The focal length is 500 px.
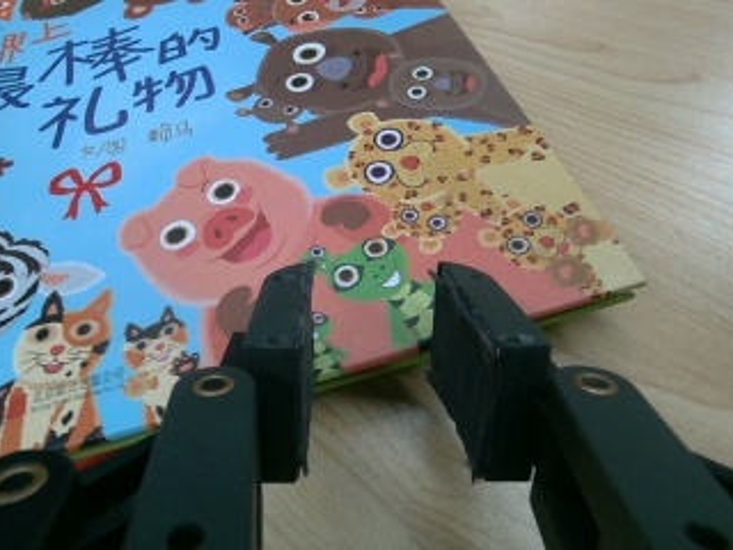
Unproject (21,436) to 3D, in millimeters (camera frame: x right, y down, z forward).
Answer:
(-72, 34, 99)

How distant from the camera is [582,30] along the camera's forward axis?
208 millimetres

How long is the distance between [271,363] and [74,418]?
6.0cm

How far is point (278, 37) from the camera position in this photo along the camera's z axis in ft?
0.636

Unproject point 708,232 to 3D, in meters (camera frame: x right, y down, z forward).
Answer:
(0.100, -0.012, 0.151)

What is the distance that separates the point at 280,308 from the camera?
0.269 feet

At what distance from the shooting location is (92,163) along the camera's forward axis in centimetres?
16.5

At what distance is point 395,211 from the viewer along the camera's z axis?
139 millimetres

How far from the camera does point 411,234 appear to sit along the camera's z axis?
0.433 feet

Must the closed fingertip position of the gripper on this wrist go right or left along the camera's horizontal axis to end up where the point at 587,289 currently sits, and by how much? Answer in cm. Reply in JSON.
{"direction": "right", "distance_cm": 4.7}

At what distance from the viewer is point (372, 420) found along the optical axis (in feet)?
0.423

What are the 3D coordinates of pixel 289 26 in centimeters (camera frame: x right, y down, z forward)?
(-3.1, -9.9, 19.7)

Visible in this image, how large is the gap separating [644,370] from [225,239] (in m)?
0.116

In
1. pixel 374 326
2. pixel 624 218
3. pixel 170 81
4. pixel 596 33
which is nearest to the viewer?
pixel 374 326

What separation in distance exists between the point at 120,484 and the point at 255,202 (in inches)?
3.92

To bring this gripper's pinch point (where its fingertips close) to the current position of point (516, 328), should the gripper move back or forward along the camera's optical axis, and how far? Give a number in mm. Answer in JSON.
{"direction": "back", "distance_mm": 37}

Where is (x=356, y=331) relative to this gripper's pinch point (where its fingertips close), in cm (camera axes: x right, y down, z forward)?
(-0.4, 0.6, -0.1)

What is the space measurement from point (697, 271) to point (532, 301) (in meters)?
0.065

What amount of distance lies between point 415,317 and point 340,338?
18mm

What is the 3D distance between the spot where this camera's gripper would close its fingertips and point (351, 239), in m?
0.027

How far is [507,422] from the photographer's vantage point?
75mm

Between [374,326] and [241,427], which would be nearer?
[241,427]

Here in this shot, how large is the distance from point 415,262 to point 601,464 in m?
0.074

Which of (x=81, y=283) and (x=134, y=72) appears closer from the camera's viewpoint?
(x=81, y=283)

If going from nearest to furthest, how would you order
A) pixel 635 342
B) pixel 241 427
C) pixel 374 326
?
1. pixel 241 427
2. pixel 374 326
3. pixel 635 342

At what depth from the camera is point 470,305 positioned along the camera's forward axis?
3.35 inches

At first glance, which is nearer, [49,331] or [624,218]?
[49,331]
